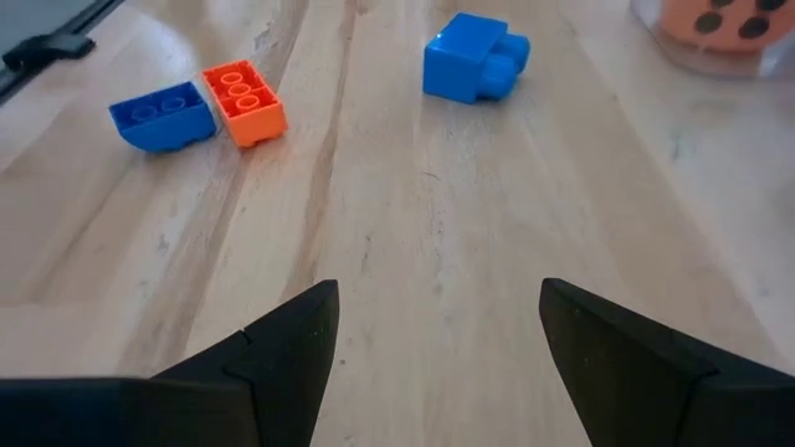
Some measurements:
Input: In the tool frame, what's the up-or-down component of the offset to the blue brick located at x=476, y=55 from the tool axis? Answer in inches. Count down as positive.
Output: -2.7
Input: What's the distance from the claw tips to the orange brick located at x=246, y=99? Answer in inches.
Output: 7.5
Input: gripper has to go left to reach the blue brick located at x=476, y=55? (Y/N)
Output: N
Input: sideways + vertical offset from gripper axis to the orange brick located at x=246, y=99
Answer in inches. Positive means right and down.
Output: -4.0, -1.7
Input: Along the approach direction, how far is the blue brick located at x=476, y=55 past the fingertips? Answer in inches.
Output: 7.0
